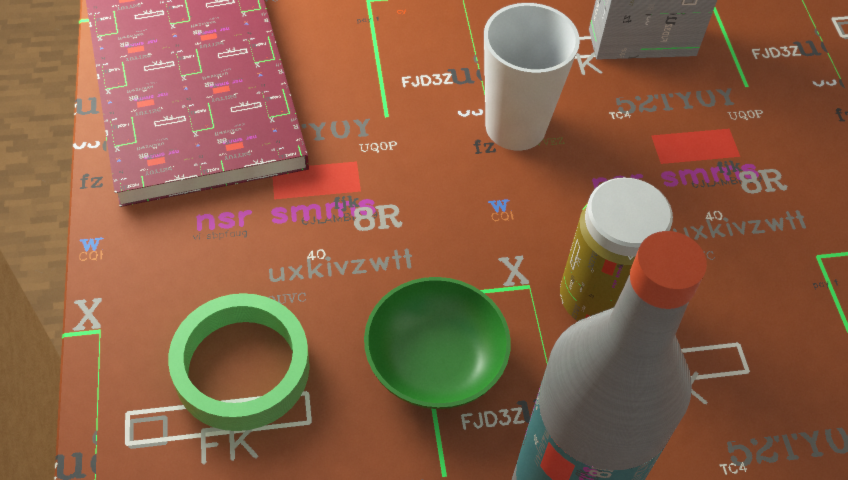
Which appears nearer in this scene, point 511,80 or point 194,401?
point 194,401

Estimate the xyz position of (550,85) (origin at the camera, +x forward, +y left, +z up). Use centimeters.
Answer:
(78.8, -9.7, 11.8)

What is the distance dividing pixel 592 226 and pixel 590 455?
0.190 meters

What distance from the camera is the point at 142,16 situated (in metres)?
0.904

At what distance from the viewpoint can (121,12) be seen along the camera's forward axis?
2.972 feet

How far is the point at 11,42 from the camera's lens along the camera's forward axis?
2.174 m

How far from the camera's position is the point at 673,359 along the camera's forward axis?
50.4 centimetres

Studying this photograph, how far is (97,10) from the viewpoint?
2.973 ft

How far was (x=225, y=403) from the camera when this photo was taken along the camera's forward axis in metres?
0.701

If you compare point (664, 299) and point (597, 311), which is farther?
point (597, 311)

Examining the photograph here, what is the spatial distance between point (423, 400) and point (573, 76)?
34.7cm

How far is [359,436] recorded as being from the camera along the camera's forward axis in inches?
28.23

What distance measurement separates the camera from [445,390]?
0.734 meters

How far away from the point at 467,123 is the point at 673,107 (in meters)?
0.182

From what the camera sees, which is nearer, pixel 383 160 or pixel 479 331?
pixel 479 331

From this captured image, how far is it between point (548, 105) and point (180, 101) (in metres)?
0.302

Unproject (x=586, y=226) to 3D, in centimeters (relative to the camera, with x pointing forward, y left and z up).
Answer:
(70.1, -11.0, 0.9)
